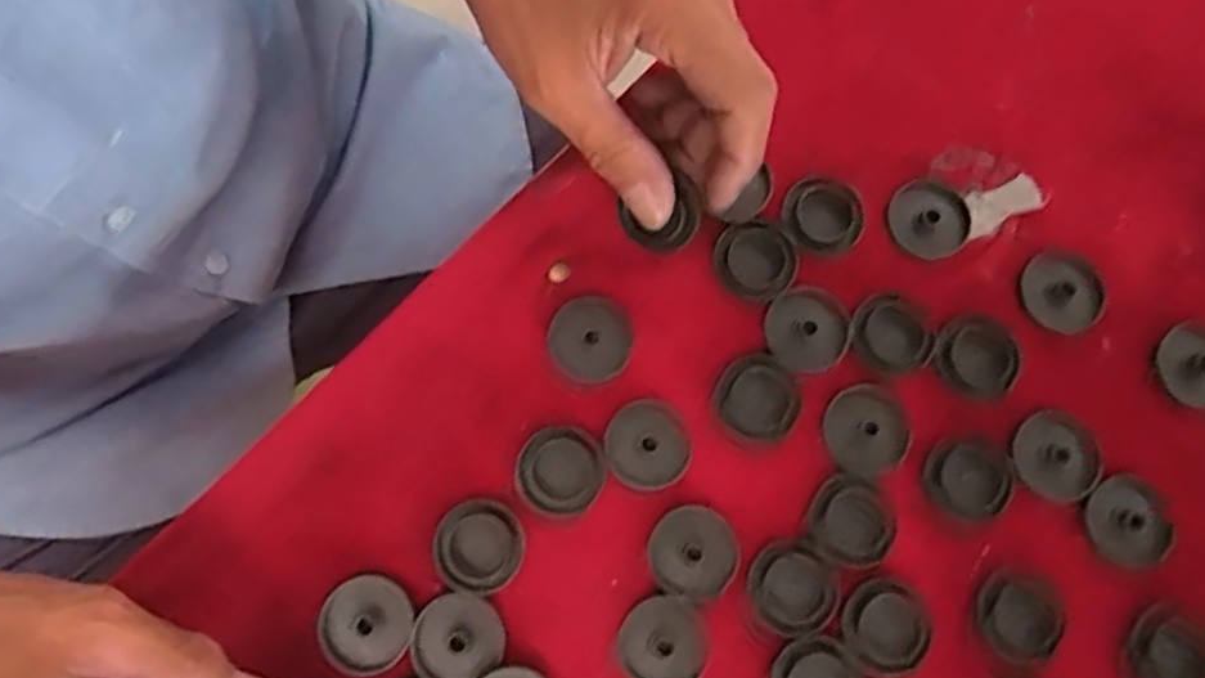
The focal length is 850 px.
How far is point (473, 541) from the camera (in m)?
0.313
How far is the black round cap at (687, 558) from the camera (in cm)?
31.4
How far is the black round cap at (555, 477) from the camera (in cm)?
32.1
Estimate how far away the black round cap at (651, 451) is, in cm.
32.4
